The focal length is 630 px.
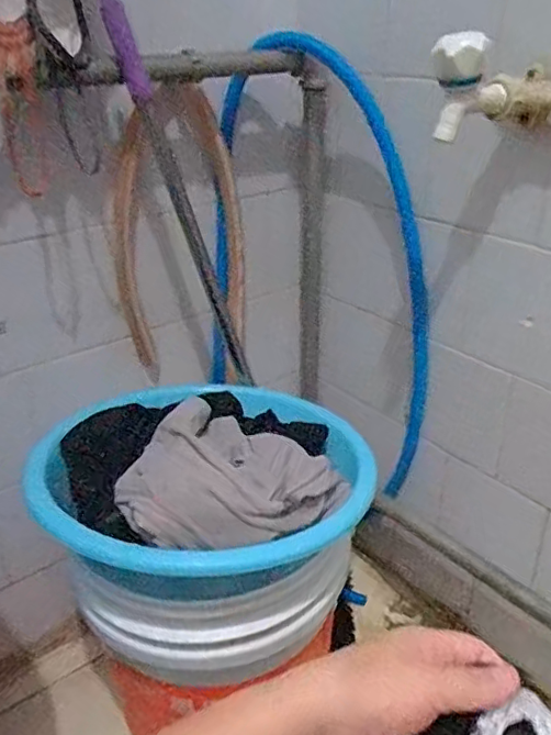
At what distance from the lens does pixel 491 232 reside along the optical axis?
67.3cm

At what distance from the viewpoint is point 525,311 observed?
67.9 centimetres

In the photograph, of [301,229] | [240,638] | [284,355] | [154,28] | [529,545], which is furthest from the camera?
[284,355]

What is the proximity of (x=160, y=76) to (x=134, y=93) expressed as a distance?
3.8 cm

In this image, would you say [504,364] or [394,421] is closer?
[504,364]

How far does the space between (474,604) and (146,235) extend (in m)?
0.701

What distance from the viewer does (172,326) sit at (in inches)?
33.81

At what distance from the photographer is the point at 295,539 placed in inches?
21.01

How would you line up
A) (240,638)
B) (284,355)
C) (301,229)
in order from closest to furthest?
(240,638) < (301,229) < (284,355)

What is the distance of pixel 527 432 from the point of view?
730 mm

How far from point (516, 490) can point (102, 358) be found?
0.543 metres

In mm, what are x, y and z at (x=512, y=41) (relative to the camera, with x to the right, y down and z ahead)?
(222, -306, 586)

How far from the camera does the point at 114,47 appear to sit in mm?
639

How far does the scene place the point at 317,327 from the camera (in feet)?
3.162

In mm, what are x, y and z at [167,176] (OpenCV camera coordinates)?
(-129, -227, 749)

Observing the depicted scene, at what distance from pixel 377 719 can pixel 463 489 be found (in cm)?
55.6

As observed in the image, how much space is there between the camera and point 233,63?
743mm

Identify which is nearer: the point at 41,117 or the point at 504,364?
the point at 41,117

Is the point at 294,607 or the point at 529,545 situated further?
the point at 529,545

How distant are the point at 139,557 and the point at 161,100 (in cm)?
49.4

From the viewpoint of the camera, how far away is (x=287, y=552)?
533mm

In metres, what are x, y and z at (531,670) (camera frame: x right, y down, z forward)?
(0.350, 0.413, 0.852)

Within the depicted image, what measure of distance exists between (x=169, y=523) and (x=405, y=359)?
465 millimetres
